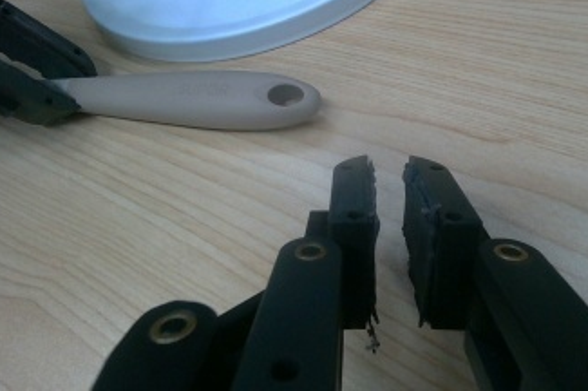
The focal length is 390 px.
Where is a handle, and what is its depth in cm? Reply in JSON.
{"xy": [230, 100], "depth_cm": 14.9}
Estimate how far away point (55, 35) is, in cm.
18.2
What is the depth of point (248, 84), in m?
0.148
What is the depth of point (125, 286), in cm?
13.2
